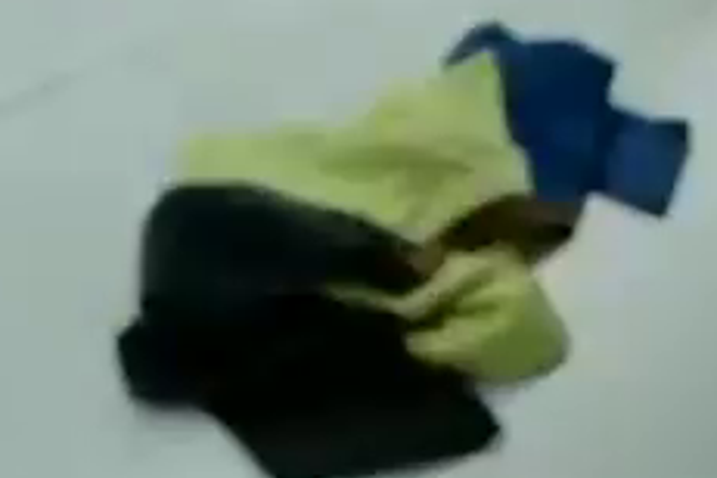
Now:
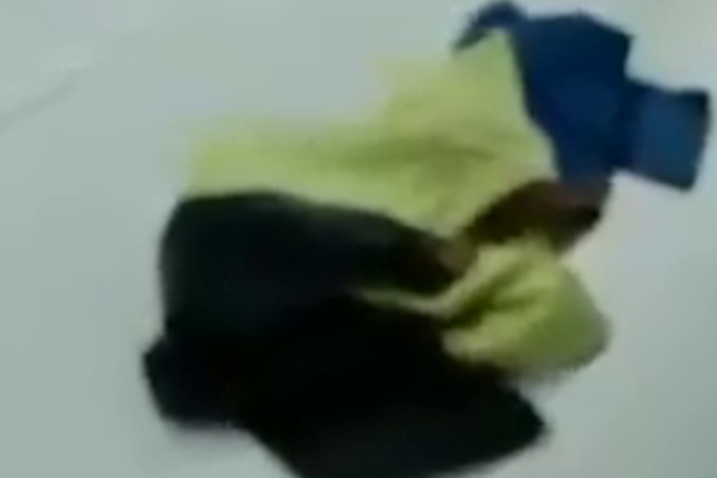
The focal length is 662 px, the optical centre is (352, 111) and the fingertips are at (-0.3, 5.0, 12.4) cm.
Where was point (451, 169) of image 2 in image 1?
[429, 178]
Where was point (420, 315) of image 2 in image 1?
[387, 314]
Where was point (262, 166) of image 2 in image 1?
[247, 161]
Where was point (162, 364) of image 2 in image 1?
[136, 346]
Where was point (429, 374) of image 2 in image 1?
[392, 372]
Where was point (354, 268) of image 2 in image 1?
[326, 266]
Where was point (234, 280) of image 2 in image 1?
[212, 269]
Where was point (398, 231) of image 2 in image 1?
[371, 233]
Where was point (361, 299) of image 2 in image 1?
[331, 296]
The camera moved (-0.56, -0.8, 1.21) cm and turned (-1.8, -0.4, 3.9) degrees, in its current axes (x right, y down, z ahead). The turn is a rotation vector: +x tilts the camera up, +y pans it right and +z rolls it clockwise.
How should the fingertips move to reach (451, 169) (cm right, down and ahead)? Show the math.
In image 1: (429, 178)
Lens distortion: small
Corrected for the turn = (429, 178) rotated by (1.8, 0.4, -3.9) degrees = (437, 152)
Disparity in y = 152 − 169 = -17 px
Pixels from centre = 152 − 111 = 41 px
Depth = (focal length × move down − pixels from centre × move ahead) ÷ disparity = (662 × (-0.8) − 41 × 1.21) ÷ (-17) = (-529.6 − 49.61) ÷ (-17) = -579.21 ÷ (-17) = 34.1 cm
Right of the camera = (x − centre x) × depth ÷ focal length = (451 − 352) × 34.1 ÷ 662 = 5.1 cm
Down from the camera = (y − centre y) × depth ÷ focal length = (169 − 111) × 34.1 ÷ 662 = 3.0 cm
From the fingertips = (right, down, depth) − fingertips = (5.1, 3.0, 34.1) − (-0.3, 5.0, 12.4) = (5.4, -2.0, 21.7) cm
Between the fingers? no
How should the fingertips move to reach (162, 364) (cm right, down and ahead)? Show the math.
In image 1: (136, 346)
Lens distortion: large, but it mostly cancels out here
Corrected for the turn = (136, 346) rotated by (1.8, 0.4, -3.9) degrees = (159, 336)
Disparity in y = 336 − 364 = -28 px
Pixels from centre = 336 − 111 = 225 px
Depth = (focal length × move down − pixels from centre × move ahead) ÷ disparity = (662 × (-0.8) − 225 × 1.21) ÷ (-28) = (-529.6 − 272.25) ÷ (-28) = -801.85 ÷ (-28) = 28.6 cm
Right of the camera ≈ -8.9 cm
Down from the camera ≈ 11.9 cm
From the fingertips = (right, down, depth) − fingertips = (-8.9, 11.9, 28.6) − (-0.3, 5.0, 12.4) = (-8.6, 6.9, 16.2) cm
Between the fingers? no
